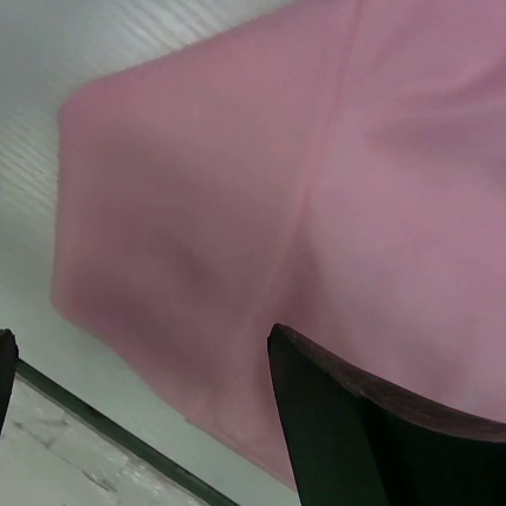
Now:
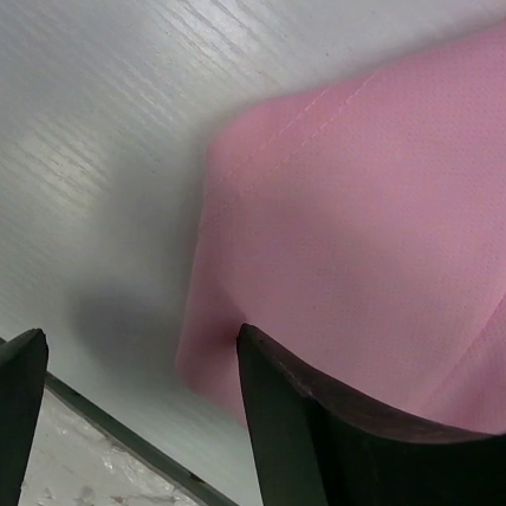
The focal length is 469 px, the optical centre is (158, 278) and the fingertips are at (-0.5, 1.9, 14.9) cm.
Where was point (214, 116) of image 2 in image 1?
[62, 89]
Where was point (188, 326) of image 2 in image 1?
[59, 262]
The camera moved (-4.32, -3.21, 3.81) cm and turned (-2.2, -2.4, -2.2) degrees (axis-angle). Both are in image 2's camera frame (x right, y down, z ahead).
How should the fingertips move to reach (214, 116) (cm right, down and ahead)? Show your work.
In image 1: (62, 89)
Lens distortion: small
Without the rotation = (62, 89) rotated by (2.2, 2.4, 2.2) degrees = (89, 66)
Disparity in x = 89 − 214 = -125 px
Pixels from centre = 89 − 158 = -69 px
Depth = (focal length × move right − pixels from centre × move ahead) ÷ disparity = (469 × (-4.32) − (-69) × 3.81) ÷ (-125) = (-2026.08 − (-262.89)) ÷ (-125) = -1763.19 ÷ (-125) = 14.1 cm
Right of the camera = (x − centre x) × depth ÷ focal length = (214 − 158) × 14.1 ÷ 469 = 1.7 cm
Down from the camera = (y − centre y) × depth ÷ focal length = (116 − 278) × 14.1 ÷ 469 = -4.9 cm
Offset = (right, down, depth) − fingertips = (1.7, -4.9, 14.1) − (-0.5, 1.9, 14.9) = (2.2, -6.8, -0.8) cm
Between the fingers? no
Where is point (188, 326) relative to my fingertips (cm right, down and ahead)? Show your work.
In image 1: (59, 262)
Lens distortion: small
Without the rotation = (59, 262) rotated by (2.2, 2.4, 2.2) degrees = (80, 241)
Disparity in x = 80 − 188 = -108 px
Pixels from centre = 80 − 158 = -78 px
Depth = (focal length × move right − pixels from centre × move ahead) ÷ disparity = (469 × (-4.32) − (-78) × 3.81) ÷ (-108) = (-2026.08 − (-297.18)) ÷ (-108) = -1728.9 ÷ (-108) = 16.0 cm
Right of the camera = (x − centre x) × depth ÷ focal length = (188 − 158) × 16.0 ÷ 469 = 1.0 cm
Down from the camera = (y − centre y) × depth ÷ focal length = (326 − 278) × 16.0 ÷ 469 = 1.6 cm
Offset = (right, down, depth) − fingertips = (1.0, 1.6, 16.0) − (-0.5, 1.9, 14.9) = (1.5, -0.3, 1.1) cm
Between the fingers? maybe
